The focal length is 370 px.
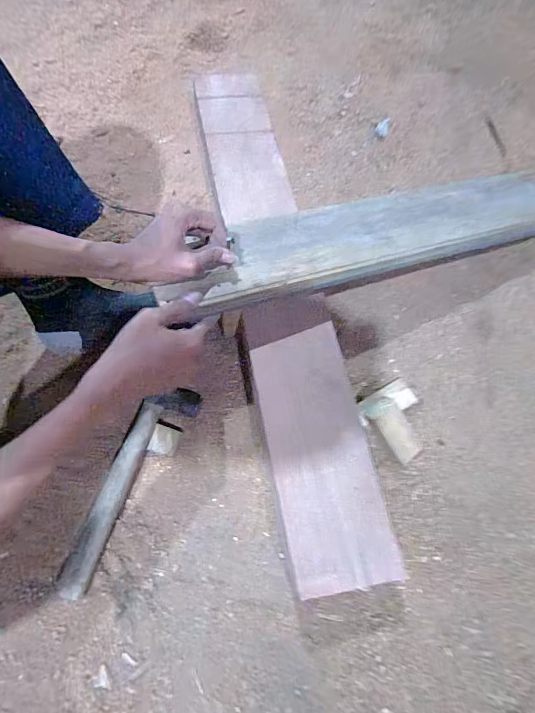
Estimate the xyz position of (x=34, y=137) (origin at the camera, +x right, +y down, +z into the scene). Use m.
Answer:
(-0.221, -0.207, 0.347)

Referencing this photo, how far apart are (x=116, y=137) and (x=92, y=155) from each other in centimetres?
6.7

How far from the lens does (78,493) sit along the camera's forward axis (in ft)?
1.46

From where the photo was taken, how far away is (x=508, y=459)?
49.8 centimetres

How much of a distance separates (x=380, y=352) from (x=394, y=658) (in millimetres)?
365

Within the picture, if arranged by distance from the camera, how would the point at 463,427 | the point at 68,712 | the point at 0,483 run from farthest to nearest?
the point at 463,427, the point at 68,712, the point at 0,483

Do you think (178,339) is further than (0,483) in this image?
Yes

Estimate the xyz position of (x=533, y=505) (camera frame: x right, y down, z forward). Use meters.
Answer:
(0.326, 0.185, 0.476)

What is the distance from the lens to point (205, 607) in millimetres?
420

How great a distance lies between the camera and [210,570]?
17.11 inches

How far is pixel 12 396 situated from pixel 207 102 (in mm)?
567

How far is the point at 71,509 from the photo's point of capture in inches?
17.24

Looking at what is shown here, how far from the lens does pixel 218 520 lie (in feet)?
1.49

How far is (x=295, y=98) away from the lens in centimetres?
75.7

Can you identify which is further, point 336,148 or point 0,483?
point 336,148

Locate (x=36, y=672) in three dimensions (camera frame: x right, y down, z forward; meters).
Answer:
(-0.246, 0.338, 0.381)

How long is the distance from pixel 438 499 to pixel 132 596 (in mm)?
380

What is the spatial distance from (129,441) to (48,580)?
0.17 meters

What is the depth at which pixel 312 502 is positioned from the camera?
419mm

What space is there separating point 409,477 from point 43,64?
3.373 feet

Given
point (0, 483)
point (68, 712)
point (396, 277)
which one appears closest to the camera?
point (0, 483)

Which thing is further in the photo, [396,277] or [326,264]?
[396,277]

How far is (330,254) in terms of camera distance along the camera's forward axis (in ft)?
1.61
